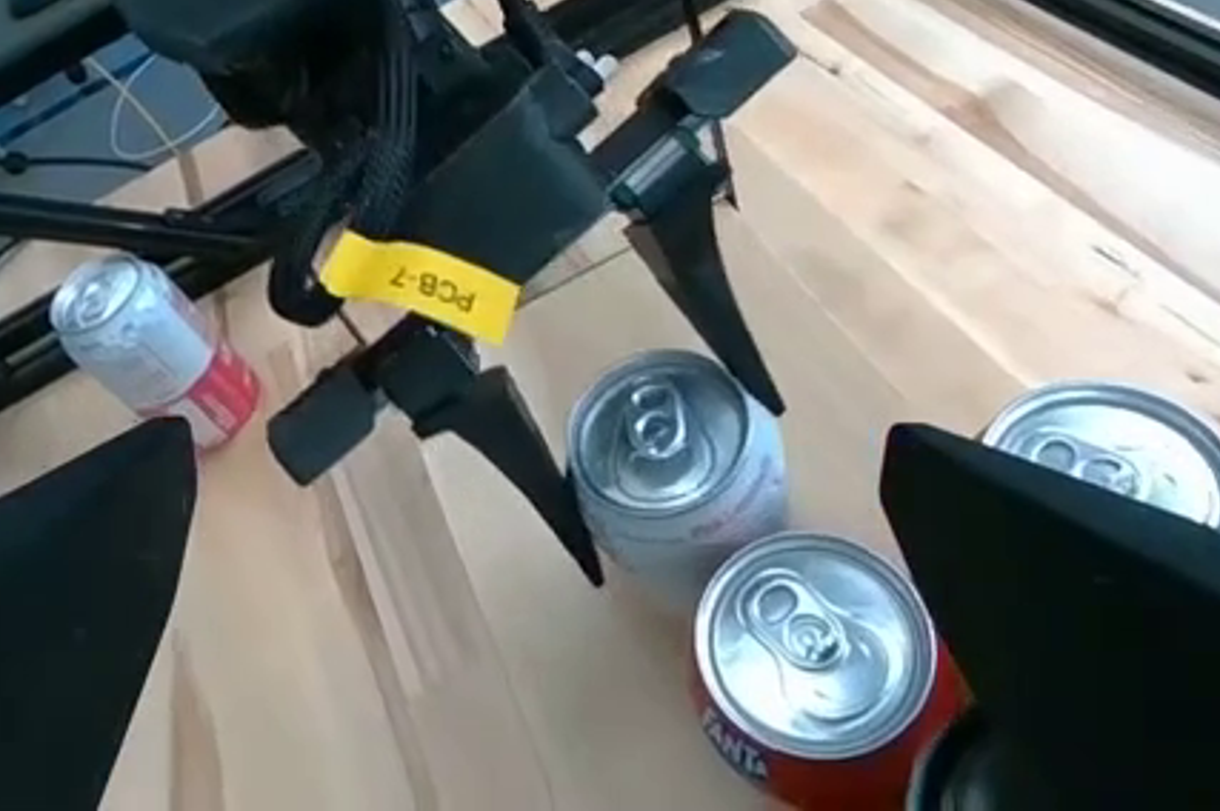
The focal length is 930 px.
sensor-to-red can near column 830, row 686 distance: 21.2 centimetres.
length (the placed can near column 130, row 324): 12.7 centimetres.
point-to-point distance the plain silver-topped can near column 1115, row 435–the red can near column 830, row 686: 9.4 centimetres.
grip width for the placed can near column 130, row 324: 6.2 centimetres.
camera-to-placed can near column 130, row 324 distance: 48.0 centimetres.
